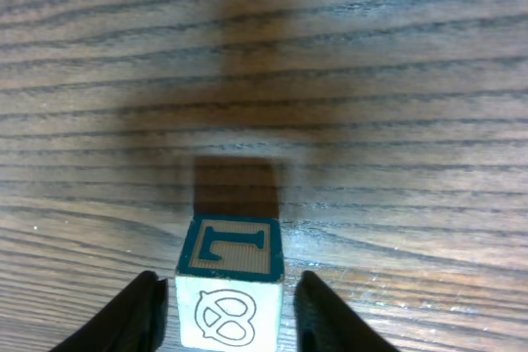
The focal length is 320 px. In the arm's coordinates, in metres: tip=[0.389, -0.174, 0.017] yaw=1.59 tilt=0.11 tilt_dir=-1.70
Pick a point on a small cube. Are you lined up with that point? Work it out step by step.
Small cube: pixel (231, 264)
Going straight down, the gripper lands at: (216, 289)
Gap right in the image ≈ 0.004 m
Gap up in the image ≈ 0.011 m
Image right, in the arm's axes = (cos(yaw), sin(yaw)) = (cos(1.59), sin(1.59)) = (-0.019, 1.000)
Image up, in the arm's axes = (-sin(yaw), cos(yaw)) = (-1.000, -0.019)
Move = gap right × image right + gap up × image up = 0.004 × (-0.019, 1.000) + 0.011 × (-1.000, -0.019) = (-0.011, 0.004) m
New position = tip + move = (0.389, -0.174) + (-0.011, 0.004) = (0.378, -0.170) m
Length of the move = √((-0.011)² + 0.004²) = 0.012 m
Lined up (within 0.02 m)? 0.012 < 0.02, so yes
